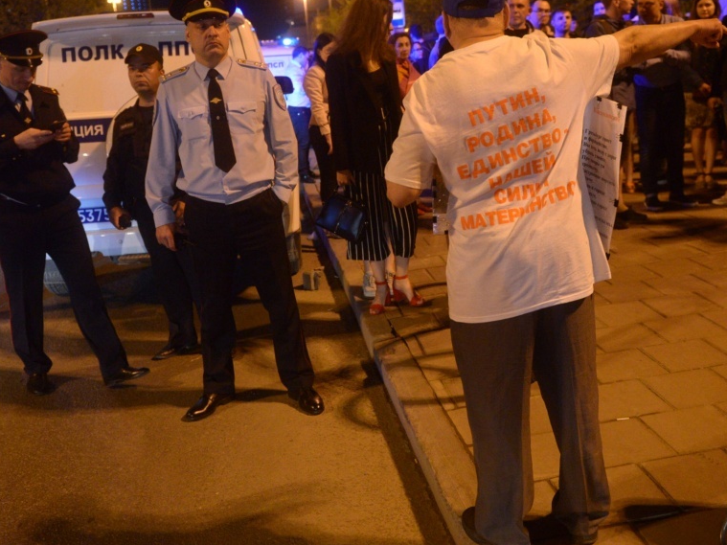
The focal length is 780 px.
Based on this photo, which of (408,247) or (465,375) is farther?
(408,247)

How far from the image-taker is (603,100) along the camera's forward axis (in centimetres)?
280

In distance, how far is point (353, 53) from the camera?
17.0ft

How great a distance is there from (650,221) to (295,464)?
16.6 feet

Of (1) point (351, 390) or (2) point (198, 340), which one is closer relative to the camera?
(1) point (351, 390)

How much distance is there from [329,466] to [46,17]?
51.3 meters

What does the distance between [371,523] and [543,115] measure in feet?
6.61

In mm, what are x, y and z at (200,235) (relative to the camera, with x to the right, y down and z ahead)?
(-927, -215, 4473)

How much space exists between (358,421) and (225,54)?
2.25 m

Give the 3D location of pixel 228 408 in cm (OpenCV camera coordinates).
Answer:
(-84, 84, 493)

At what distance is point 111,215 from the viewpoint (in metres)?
5.55

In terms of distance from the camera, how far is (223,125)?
4.31 meters

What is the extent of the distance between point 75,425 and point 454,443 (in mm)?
2427

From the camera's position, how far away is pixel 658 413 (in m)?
3.94

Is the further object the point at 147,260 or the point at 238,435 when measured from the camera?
the point at 147,260

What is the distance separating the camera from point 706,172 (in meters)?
9.07

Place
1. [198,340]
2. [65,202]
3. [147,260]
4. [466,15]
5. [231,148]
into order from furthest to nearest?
[147,260] > [198,340] > [65,202] > [231,148] > [466,15]

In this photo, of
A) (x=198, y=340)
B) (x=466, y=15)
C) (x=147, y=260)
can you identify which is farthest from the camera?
(x=147, y=260)

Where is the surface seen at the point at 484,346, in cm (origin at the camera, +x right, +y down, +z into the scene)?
(42, 25, 271)

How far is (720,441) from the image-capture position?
363cm

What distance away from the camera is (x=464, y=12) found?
2597 millimetres

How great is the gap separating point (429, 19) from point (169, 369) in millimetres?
38394

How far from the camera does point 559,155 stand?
2.62 m
